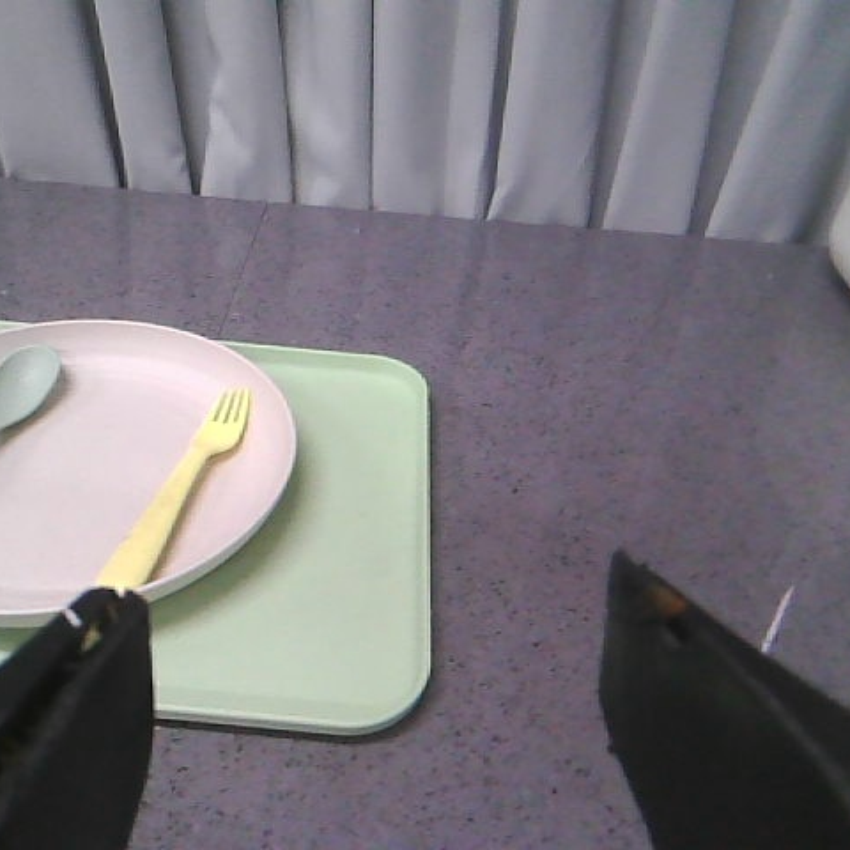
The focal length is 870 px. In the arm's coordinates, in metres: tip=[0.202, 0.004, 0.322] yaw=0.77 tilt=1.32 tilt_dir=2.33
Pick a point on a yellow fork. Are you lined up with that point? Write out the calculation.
Yellow fork: at (130, 567)
Going straight down, the gripper lands: below the image
Gap right in the image ≈ -0.102 m
Gap up in the image ≈ 0.201 m
Image right, in the arm's axes = (cos(yaw), sin(yaw)) = (cos(0.77), sin(0.77)) = (0.718, 0.696)
Image up, in the arm's axes = (-sin(yaw), cos(yaw)) = (-0.696, 0.718)
Move = gap right * image right + gap up * image up = -0.102 * (0.718, 0.696) + 0.201 * (-0.696, 0.718) = (-0.213, 0.073) m
New position = tip + move = (0.202, 0.004) + (-0.213, 0.073) = (-0.011, 0.077) m
Length of the move = sqrt((-0.213)^2 + 0.073^2) = 0.225 m
Lined up (within 0.02 m)? 0.225 >= 0.02, so no
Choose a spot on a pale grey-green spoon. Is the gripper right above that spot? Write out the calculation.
Pale grey-green spoon: at (23, 381)
Going straight down, the gripper lands: below the image
Gap right in the image ≈ -0.185 m
Gap up in the image ≈ 0.329 m
Image right, in the arm's axes = (cos(yaw), sin(yaw)) = (cos(0.77), sin(0.77)) = (0.718, 0.696)
Image up, in the arm's axes = (-sin(yaw), cos(yaw)) = (-0.696, 0.718)
Move = gap right * image right + gap up * image up = -0.185 * (0.718, 0.696) + 0.329 * (-0.696, 0.718) = (-0.362, 0.107) m
New position = tip + move = (0.202, 0.004) + (-0.362, 0.107) = (-0.160, 0.111) m
Length of the move = sqrt((-0.362)^2 + 0.107^2) = 0.377 m
Lined up (within 0.02 m)? 0.377 >= 0.02, so no
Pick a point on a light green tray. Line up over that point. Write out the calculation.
Light green tray: at (301, 636)
Going straight down, the gripper lands: below the image
Gap right in the image ≈ -0.024 m
Gap up in the image ≈ 0.175 m
Image right, in the arm's axes = (cos(yaw), sin(yaw)) = (cos(0.77), sin(0.77)) = (0.718, 0.696)
Image up, in the arm's axes = (-sin(yaw), cos(yaw)) = (-0.696, 0.718)
Move = gap right * image right + gap up * image up = -0.024 * (0.718, 0.696) + 0.175 * (-0.696, 0.718) = (-0.139, 0.109) m
New position = tip + move = (0.202, 0.004) + (-0.139, 0.109) = (0.063, 0.113) m
Length of the move = sqrt((-0.139)^2 + 0.109^2) = 0.177 m
Lined up before the move (within 0.02 m)? 0.177 >= 0.02, so no
